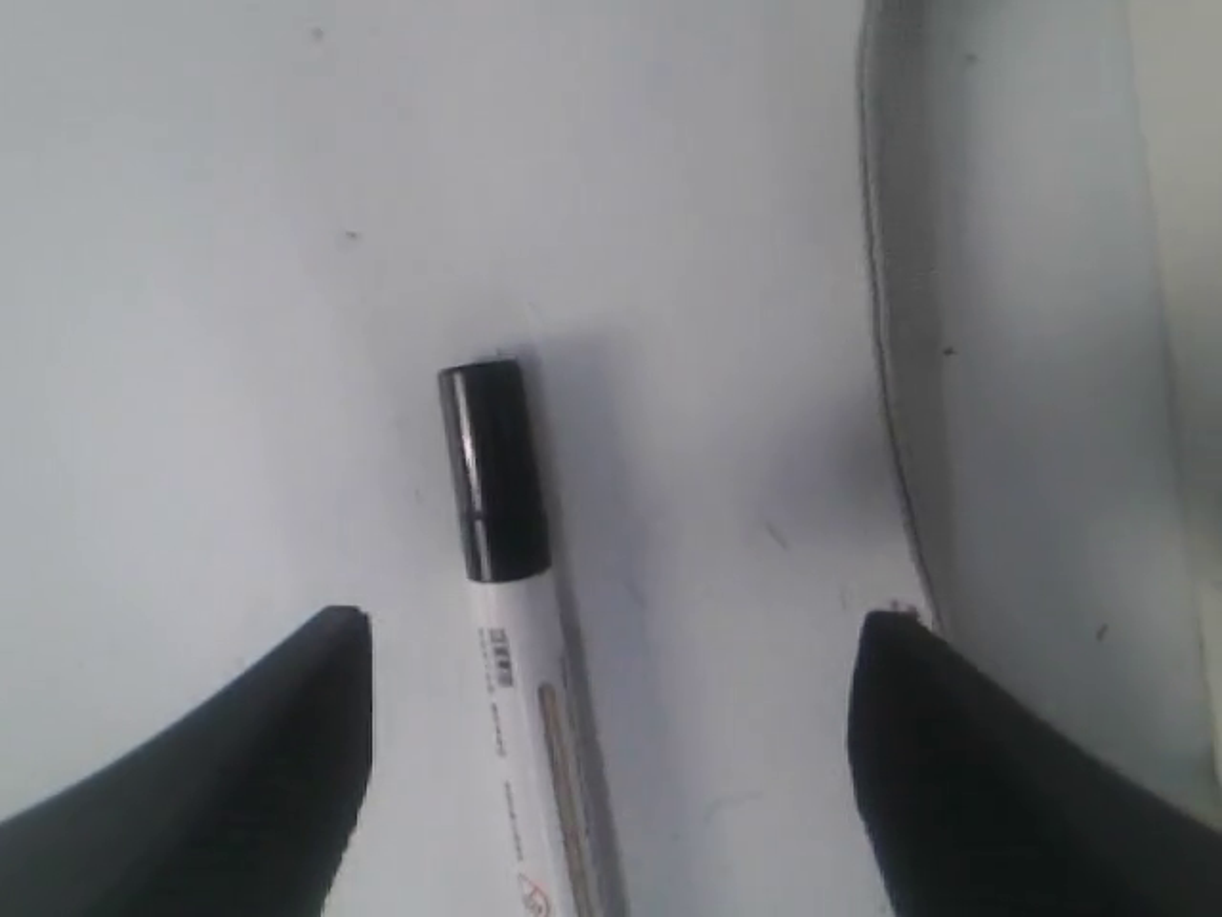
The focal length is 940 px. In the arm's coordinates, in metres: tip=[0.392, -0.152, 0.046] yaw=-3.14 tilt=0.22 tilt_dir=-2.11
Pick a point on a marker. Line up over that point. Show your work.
Marker: pixel (518, 631)
Spot straight below the gripper: (587, 553)
Gap right in the picture: about -0.012 m
Gap up in the picture: about -0.010 m
Picture right, in the arm's axes = (cos(yaw), sin(yaw)) = (cos(-3.14), sin(-3.14)) = (-1.000, -0.002)
Picture up, in the arm's axes = (-sin(yaw), cos(yaw)) = (0.002, -1.000)
Move = gap right * picture right + gap up * picture up = -0.012 * (-1.000, -0.002) + (-0.010) * (0.002, -1.000) = (0.012, 0.010) m
Target = tip + move = (0.392, -0.152) + (0.012, 0.010) = (0.404, -0.142) m
Length of the move = sqrt(0.012^2 + 0.010^2) = 0.016 m
Lined up before moving (within 0.02 m)? 0.016 < 0.02, so yes
